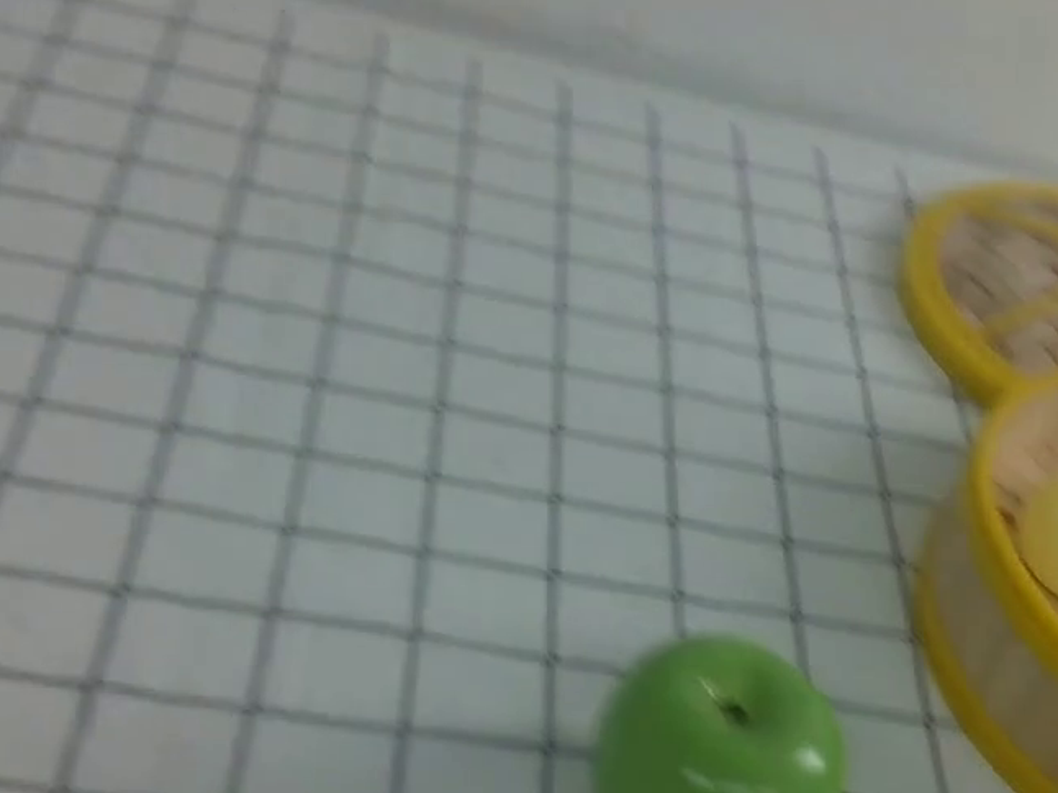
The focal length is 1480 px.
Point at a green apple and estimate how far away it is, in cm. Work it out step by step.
Position in the image: (718, 769)
Endpoints: (595, 770), (844, 770)
Size in pixels = 844 - 595 = 249 px
Physical size ~ 7.5 cm
Depth = focal length * physical size / size in pixels = 1480 * 7.5 / 249 = 44.6 cm
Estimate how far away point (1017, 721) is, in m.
0.534
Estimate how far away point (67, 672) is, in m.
0.469
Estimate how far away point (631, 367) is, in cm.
65.7
